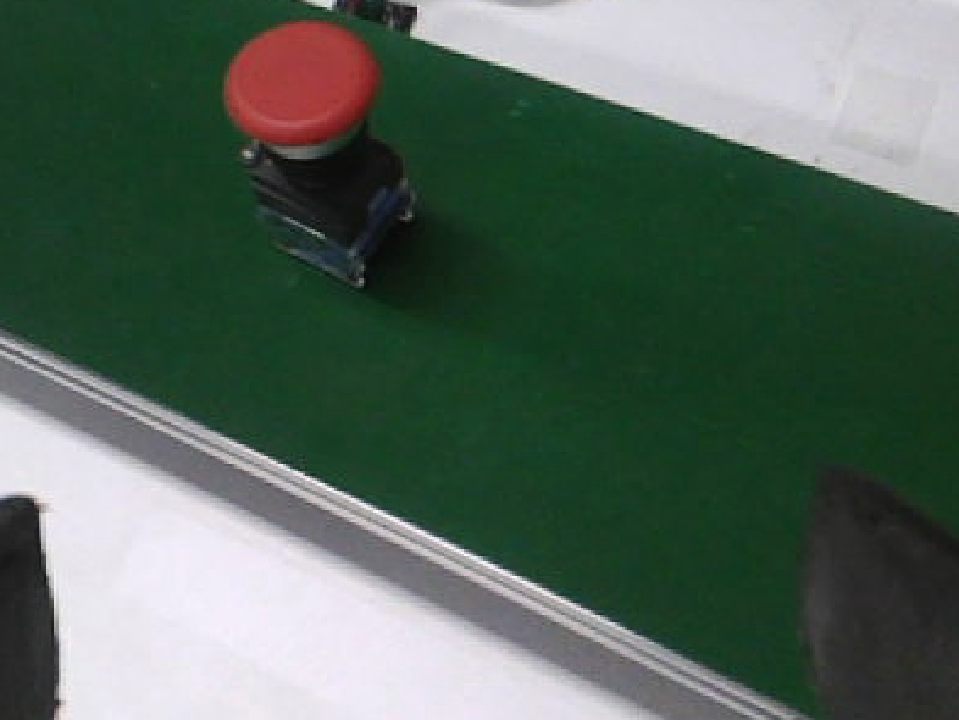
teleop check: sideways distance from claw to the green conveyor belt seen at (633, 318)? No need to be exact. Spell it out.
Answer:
right by six centimetres
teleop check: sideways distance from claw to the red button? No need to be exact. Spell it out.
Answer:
left by three centimetres
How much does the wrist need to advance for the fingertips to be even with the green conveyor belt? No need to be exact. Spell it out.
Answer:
twenty-one centimetres
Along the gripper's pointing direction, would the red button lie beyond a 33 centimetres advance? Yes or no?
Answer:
no
